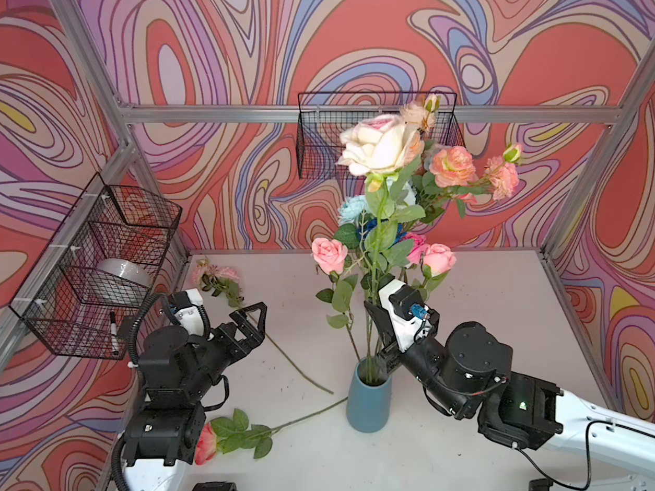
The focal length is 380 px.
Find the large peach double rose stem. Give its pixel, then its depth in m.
(453, 173), 0.667 m
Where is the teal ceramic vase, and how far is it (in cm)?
(367, 410), 89.1 cm
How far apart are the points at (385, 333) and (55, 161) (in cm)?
71.7
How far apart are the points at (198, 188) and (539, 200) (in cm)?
100.9
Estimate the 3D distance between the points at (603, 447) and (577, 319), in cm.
80.8
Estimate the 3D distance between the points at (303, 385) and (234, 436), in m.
0.191
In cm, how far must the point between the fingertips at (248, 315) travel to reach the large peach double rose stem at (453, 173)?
44.5
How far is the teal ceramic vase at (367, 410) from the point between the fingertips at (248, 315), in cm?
37.7
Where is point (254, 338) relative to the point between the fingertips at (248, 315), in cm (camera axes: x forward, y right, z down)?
-9.5, 3.4, 2.9
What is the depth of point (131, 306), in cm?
76.8
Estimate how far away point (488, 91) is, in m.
0.925
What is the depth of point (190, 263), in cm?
121.4
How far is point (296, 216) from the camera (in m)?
1.186
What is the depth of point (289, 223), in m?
1.207
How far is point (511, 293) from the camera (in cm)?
113.5
